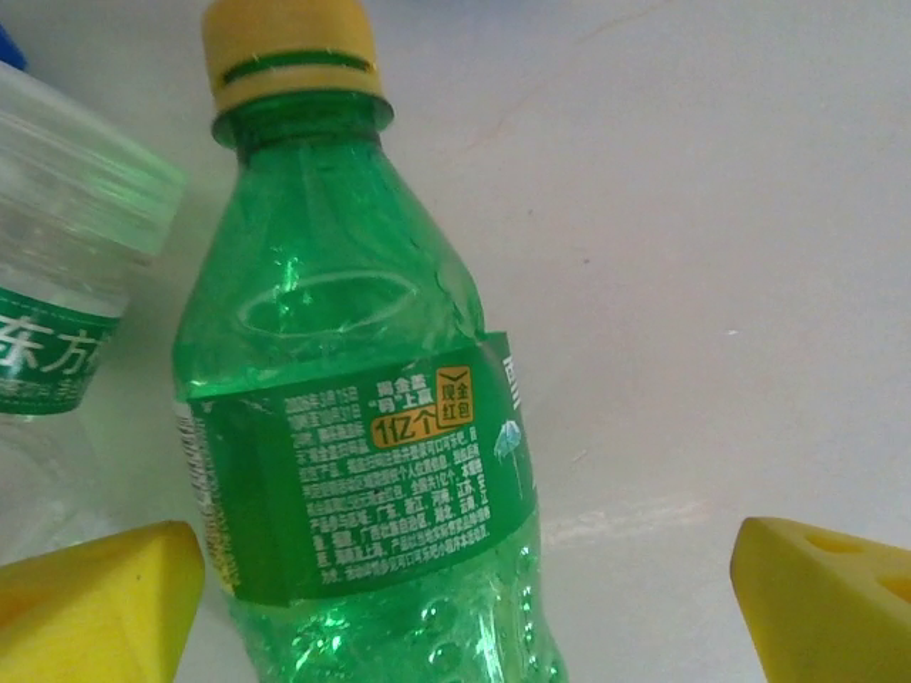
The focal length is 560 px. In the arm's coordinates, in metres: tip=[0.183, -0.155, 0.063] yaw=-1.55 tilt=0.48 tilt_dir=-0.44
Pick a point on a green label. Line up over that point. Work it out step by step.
Green label: pixel (54, 350)
Where the gripper would land: (465, 548)
Error right in the picture ≈ -0.065 m
Error up in the picture ≈ 0.034 m
Picture right, in the arm's axes = (cos(yaw), sin(yaw)) = (cos(-1.55), sin(-1.55)) = (0.021, -1.000)
Picture up, in the arm's axes = (-sin(yaw), cos(yaw)) = (1.000, 0.021)
Move = error right * picture right + error up * picture up = -0.065 * (0.021, -1.000) + 0.034 * (1.000, 0.021) = (0.033, 0.066) m
Goal = tip + move = (0.183, -0.155) + (0.033, 0.066) = (0.216, -0.089) m
Distance to move = sqrt(0.033^2 + 0.066^2) = 0.074 m
Lined up before the move (within 0.02 m)? 0.074 >= 0.02, so no
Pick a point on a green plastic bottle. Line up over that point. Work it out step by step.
Green plastic bottle: pixel (356, 484)
Where the gripper would land: (465, 548)
Error right in the picture ≈ -0.018 m
Error up in the picture ≈ 0.016 m
Picture right, in the arm's axes = (cos(yaw), sin(yaw)) = (cos(-1.55), sin(-1.55)) = (0.021, -1.000)
Picture up, in the arm's axes = (-sin(yaw), cos(yaw)) = (1.000, 0.021)
Move = error right * picture right + error up * picture up = -0.018 * (0.021, -1.000) + 0.016 * (1.000, 0.021) = (0.016, 0.018) m
Goal = tip + move = (0.183, -0.155) + (0.016, 0.018) = (0.199, -0.137) m
Distance to move = sqrt(0.016^2 + 0.018^2) = 0.024 m
Lined up before the move (within 0.02 m)? 0.024 >= 0.02, so no
